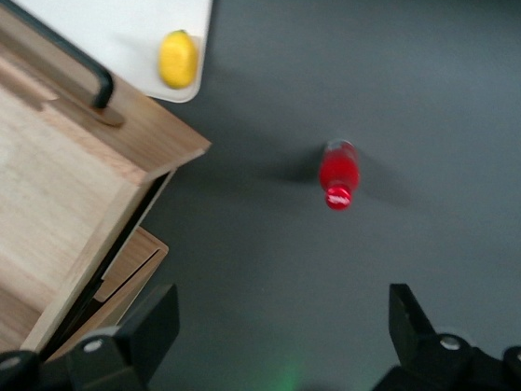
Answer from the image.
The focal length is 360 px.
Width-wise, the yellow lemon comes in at 0.054 m.
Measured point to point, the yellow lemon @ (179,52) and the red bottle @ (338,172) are 0.285 m apart.
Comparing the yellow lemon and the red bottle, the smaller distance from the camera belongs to the red bottle.
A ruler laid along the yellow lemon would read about 0.081 m.
